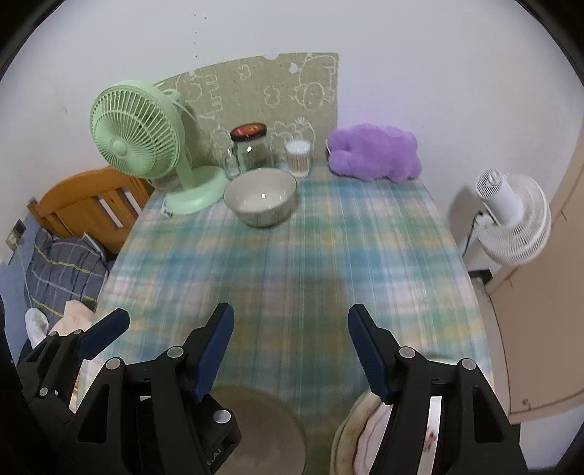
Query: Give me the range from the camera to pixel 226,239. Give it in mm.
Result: Close to 400 mm.
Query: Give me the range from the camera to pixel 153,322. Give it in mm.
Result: Close to 306 mm.
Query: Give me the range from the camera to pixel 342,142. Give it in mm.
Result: Close to 451 mm.
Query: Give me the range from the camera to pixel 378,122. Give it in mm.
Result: Close to 448 mm.
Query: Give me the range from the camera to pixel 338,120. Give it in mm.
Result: Close to 456 mm.
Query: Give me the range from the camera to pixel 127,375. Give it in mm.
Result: Close to 60 mm.
